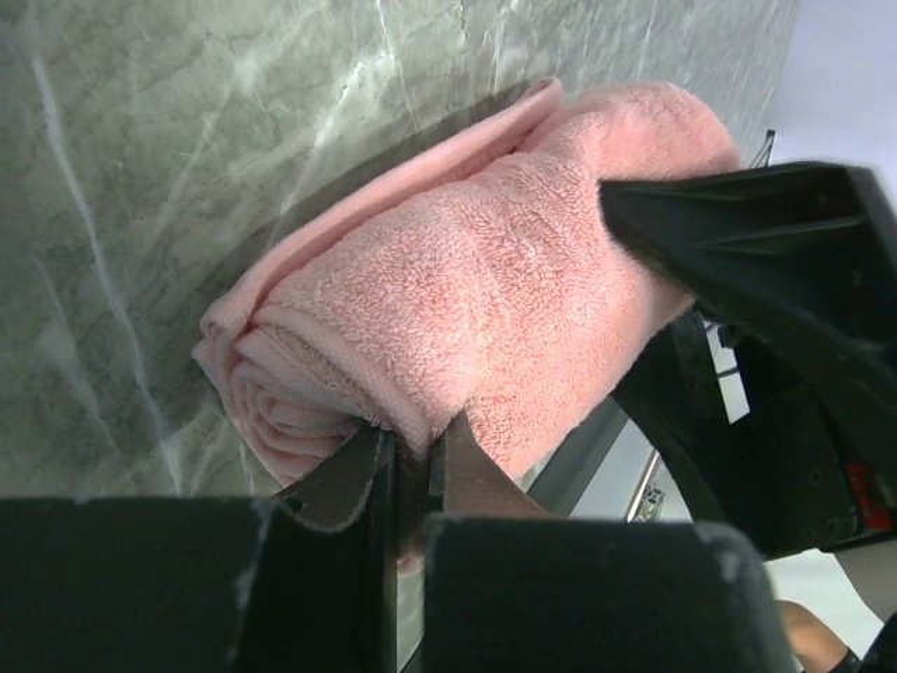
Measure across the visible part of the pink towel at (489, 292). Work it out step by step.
Real size ≈ 9.2 cm
Edge pixels: (403, 164), (578, 423)
Apparent size = √((578 − 403)² + (423 − 164)²) = 313 px
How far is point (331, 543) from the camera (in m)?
0.042
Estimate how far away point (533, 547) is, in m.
0.032
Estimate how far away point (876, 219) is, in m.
0.155
